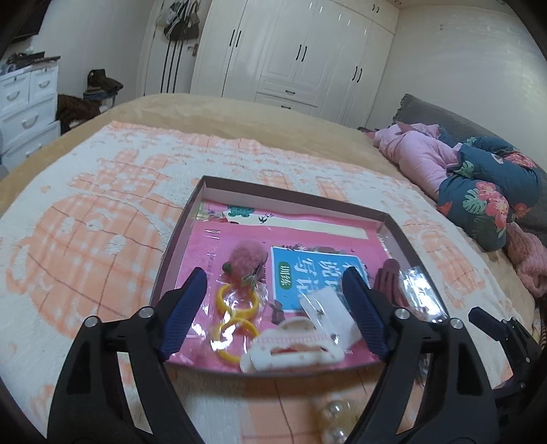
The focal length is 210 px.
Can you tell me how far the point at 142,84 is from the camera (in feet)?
7.137

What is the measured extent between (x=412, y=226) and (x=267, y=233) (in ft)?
1.100

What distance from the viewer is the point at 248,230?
25.8 centimetres

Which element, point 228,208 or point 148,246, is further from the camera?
point 228,208

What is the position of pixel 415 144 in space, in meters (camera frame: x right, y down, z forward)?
(0.638, -0.326, 0.748)

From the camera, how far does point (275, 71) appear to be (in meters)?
2.055

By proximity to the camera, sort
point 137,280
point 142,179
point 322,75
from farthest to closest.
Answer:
point 322,75 > point 142,179 > point 137,280

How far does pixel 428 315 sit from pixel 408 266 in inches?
3.49

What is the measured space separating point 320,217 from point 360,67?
9.348 feet

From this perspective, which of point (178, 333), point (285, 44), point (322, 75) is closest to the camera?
point (178, 333)

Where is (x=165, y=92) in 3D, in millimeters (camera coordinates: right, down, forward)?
(-1551, -1804, 2351)

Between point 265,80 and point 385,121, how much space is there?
157.9 centimetres

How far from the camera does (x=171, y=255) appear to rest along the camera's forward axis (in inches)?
6.51

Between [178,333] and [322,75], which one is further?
[322,75]

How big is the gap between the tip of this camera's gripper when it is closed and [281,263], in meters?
0.095

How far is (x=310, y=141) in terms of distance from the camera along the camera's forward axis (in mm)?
744

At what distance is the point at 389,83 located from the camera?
2050 millimetres

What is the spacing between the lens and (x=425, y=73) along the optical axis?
1.442 metres

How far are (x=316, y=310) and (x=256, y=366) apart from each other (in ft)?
0.274

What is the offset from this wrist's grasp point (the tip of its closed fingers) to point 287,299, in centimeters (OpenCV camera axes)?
(1.3, 4.4, 6.0)

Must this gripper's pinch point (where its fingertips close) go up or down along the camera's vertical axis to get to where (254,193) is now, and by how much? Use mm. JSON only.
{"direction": "up", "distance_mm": 68}

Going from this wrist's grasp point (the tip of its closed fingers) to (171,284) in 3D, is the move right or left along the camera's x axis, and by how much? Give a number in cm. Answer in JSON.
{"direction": "left", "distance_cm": 8.8}

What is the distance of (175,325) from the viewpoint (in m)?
0.069

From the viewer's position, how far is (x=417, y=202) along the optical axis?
0.547 meters

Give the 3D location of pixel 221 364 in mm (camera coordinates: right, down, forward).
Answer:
(-39, 110, 126)

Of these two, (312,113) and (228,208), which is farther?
(312,113)

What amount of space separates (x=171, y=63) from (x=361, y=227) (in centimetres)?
321.1
